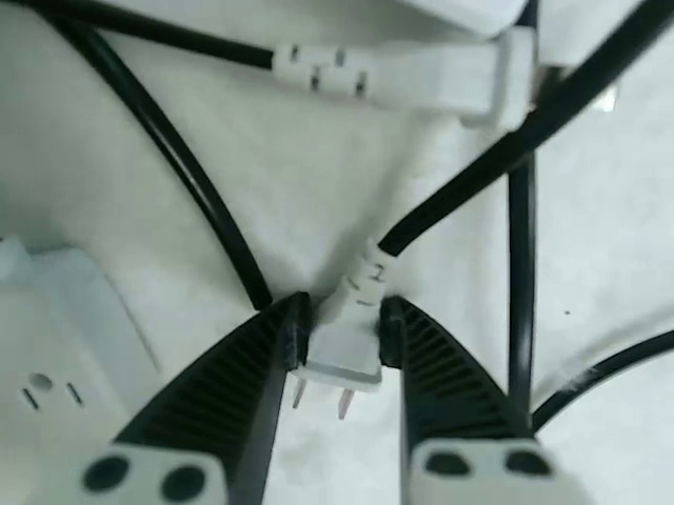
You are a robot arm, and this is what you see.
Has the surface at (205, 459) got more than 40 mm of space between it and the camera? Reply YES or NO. YES.
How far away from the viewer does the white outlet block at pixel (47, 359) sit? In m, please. 0.107
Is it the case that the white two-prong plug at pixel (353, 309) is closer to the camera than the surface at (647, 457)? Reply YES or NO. YES.
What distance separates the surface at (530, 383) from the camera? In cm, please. 11.5
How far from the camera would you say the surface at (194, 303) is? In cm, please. 11.6
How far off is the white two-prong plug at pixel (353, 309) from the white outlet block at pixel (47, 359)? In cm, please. 7.0
